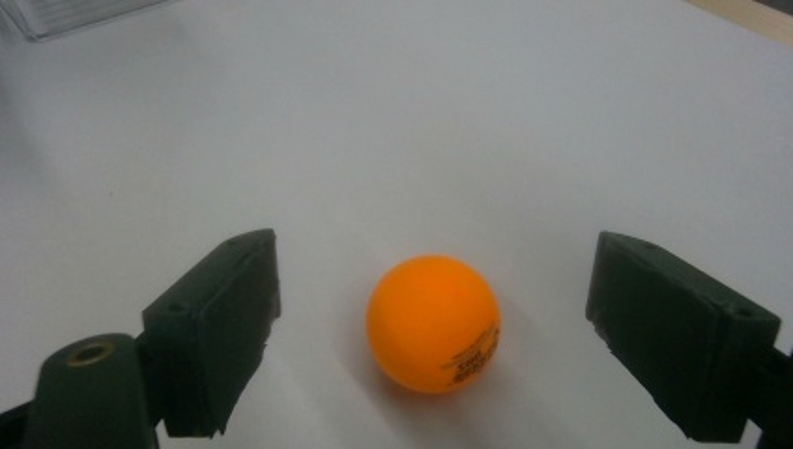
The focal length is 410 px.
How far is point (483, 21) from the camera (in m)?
0.263
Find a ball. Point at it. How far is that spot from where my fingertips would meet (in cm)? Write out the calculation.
Where the fingertips would meet: at (427, 248), depth ~ 11.2 cm
Ball: at (432, 324), depth ~ 10.8 cm
Forward = object depth - fingertip depth = 10.8 - 11.2 = -0.4 cm
Right of the fingertips ~ 0.1 cm
Down from the fingertips ~ 2.0 cm
Straight-line distance = sqrt(forward**2 + right**2 + down**2) = sqrt((-0.4)**2 + 0.1**2 + 2.0**2) = 2.0 cm
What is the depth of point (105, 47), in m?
0.239
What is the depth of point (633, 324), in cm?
8.3
